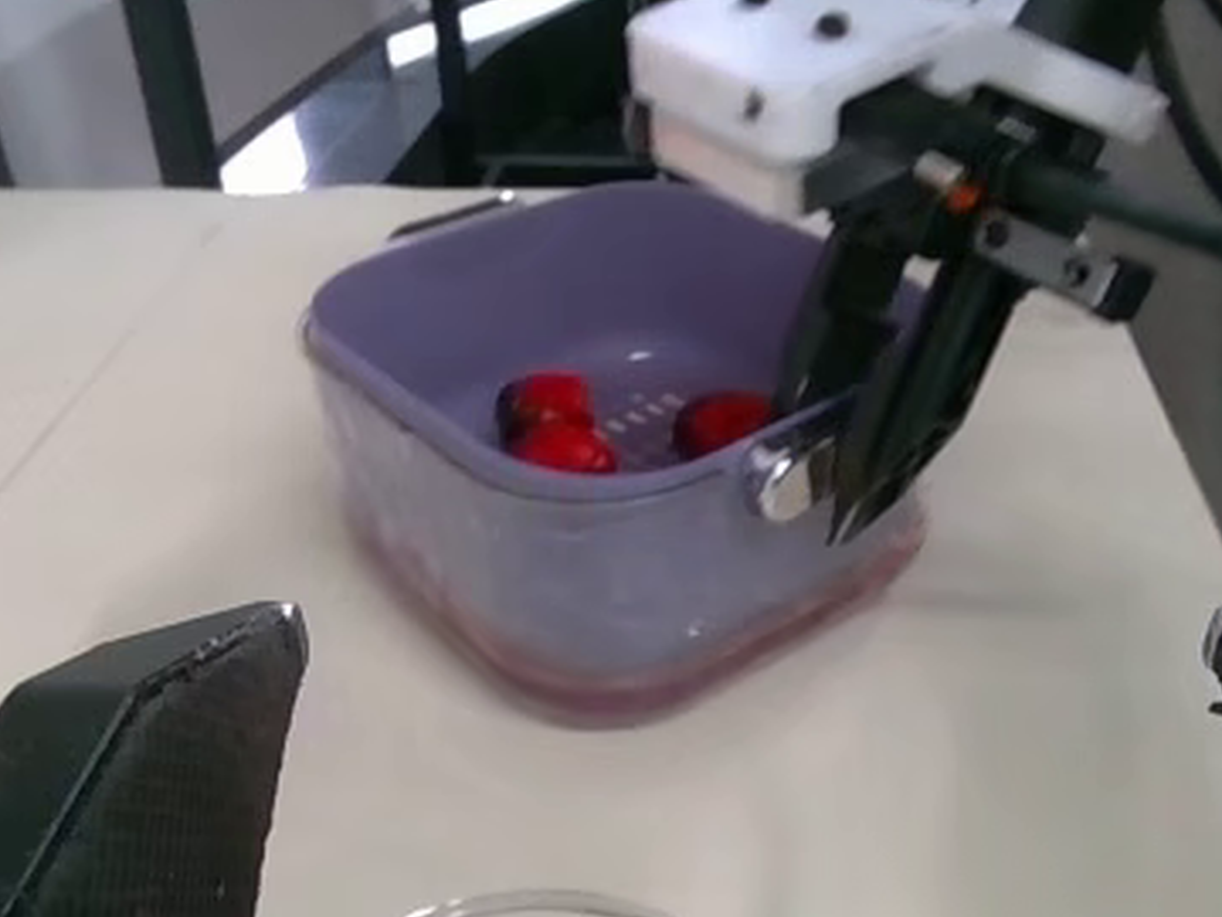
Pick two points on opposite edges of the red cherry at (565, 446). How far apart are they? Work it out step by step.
Physical size ≈ 2.9 cm
Endpoints: (518, 439), (612, 453)
Size in the image = √((612 - 518)² + (453 - 439)²) = 95 px
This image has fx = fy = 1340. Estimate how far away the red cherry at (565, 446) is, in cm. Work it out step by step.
Distance = focal length × physical size / size in the image = 1340 × 2.9 / 95 = 40.9 cm
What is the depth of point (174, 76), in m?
1.207
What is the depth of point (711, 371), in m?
0.437
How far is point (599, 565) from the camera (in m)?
0.306
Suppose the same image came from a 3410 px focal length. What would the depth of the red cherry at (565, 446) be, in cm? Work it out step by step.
Distance = focal length × physical size / size in the image = 3410 × 2.9 / 95 = 104.1 cm
